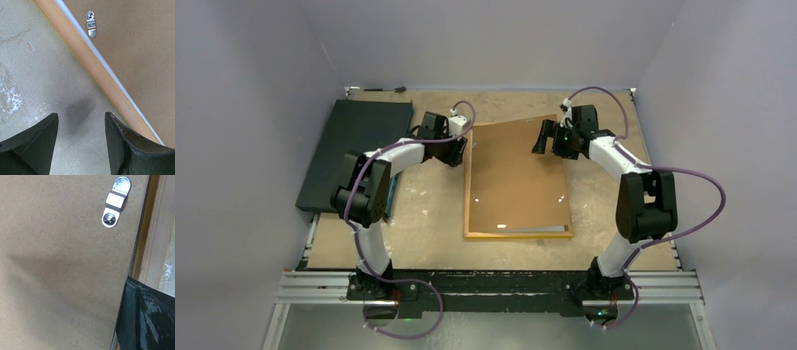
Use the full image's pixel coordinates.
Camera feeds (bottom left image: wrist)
How far does the camera sit from the clips near (115, 202)? Tell me briefly.
=> 20.2 centimeters from the camera.
Find the distance between the clips near (115, 202) and the spot at (77, 240). Tell me briefly.
=> About 4.6 centimeters apart.
Give me the direct distance from the spot at (86, 309) to the spot at (143, 259). Tell me briefly.
=> I'd say 7.1 centimeters.
distance camera the spot at (77, 190)
Tell me briefly.
=> 20.6 centimeters.
